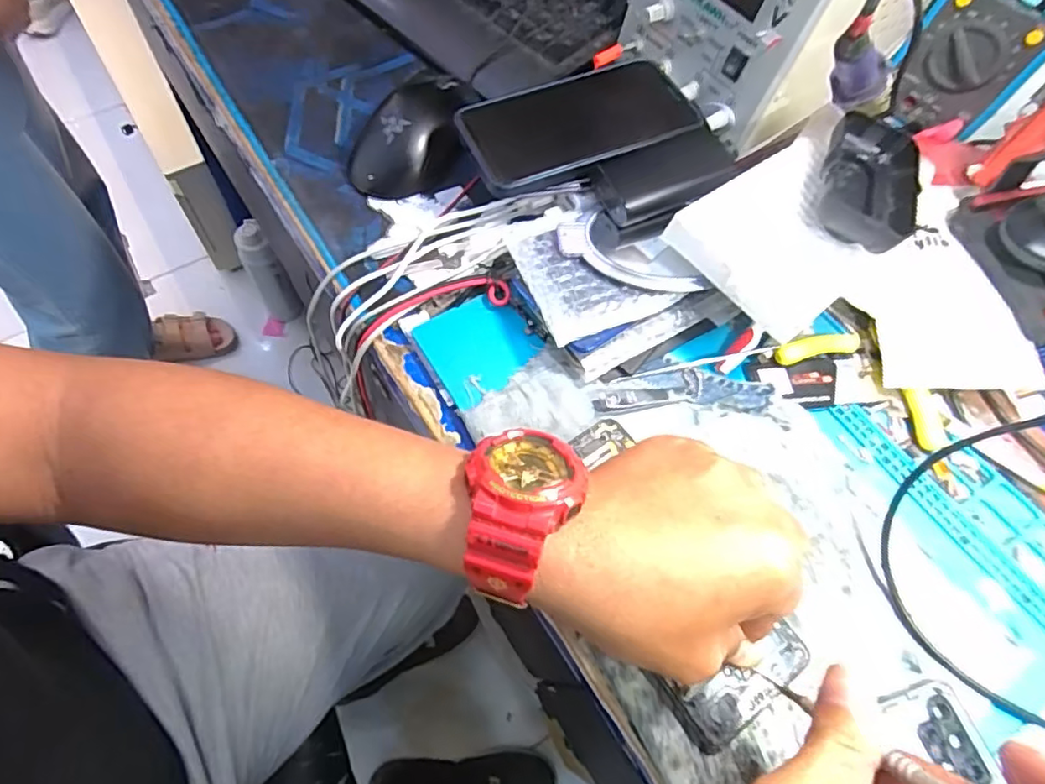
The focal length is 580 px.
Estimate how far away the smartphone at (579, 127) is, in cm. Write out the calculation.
Edges: (473, 159), (680, 91)
Actual size across the line of sight ≈ 14.7 cm
Size in the image = √((680 - 473)² + (159 - 91)²) = 218 px
Distance = focal length · actual size / size in the image = 580 · 14.7 / 218 = 39.1 cm
